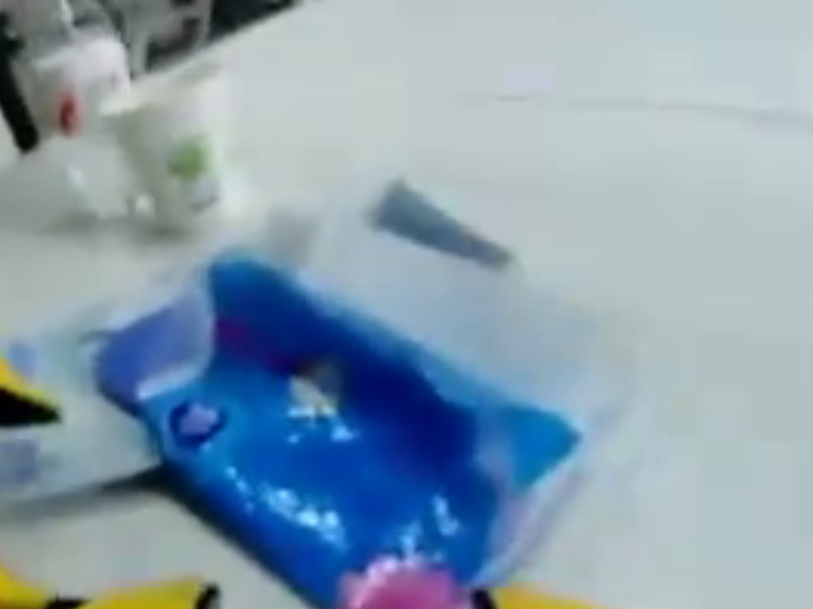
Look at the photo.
To swap the places of the blue crinkled pack and the paper cup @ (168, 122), which way in the image must the paper cup move, right or left? Right
Which side of the paper cup, right or left in the camera view, faces away from the blue crinkled pack? Left
Dragging both straight at the camera, does the paper cup reach it before the blue crinkled pack? No
